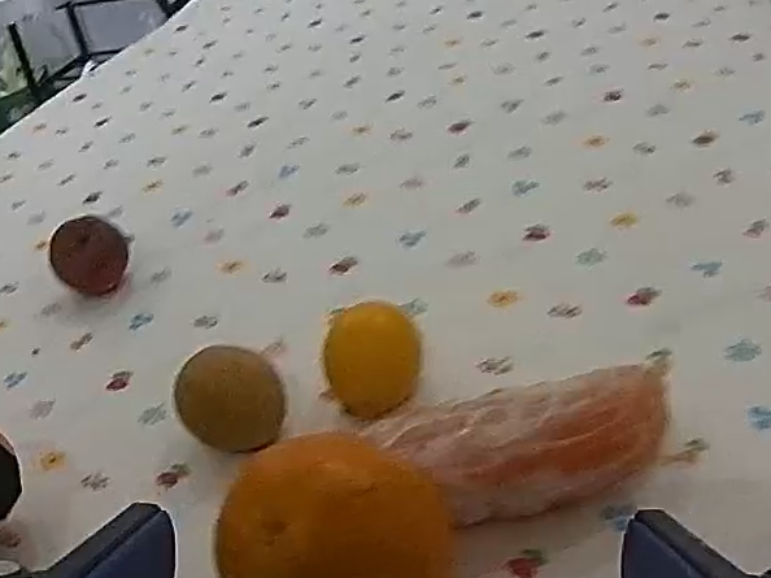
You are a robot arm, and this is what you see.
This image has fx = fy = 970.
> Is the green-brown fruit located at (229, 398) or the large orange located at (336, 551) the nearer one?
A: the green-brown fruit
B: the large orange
B: the large orange
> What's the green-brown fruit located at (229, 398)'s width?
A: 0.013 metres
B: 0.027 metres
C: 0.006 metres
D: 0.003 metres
B: 0.027 metres
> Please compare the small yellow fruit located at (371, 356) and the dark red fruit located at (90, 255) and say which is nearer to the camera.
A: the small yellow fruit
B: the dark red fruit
A: the small yellow fruit
